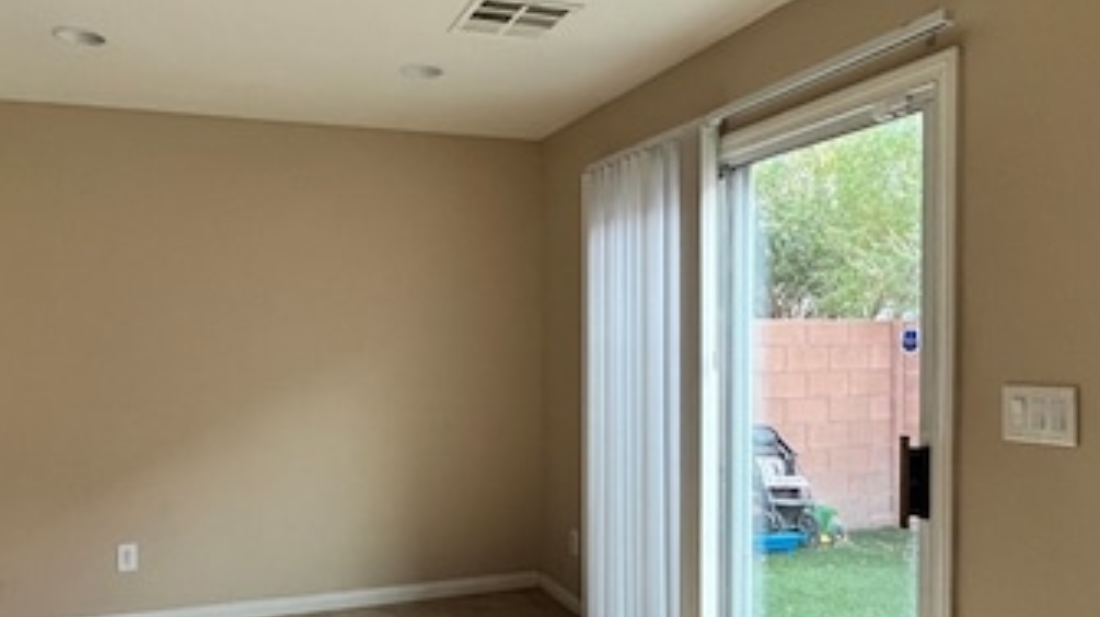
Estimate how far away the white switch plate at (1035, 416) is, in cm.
175.3
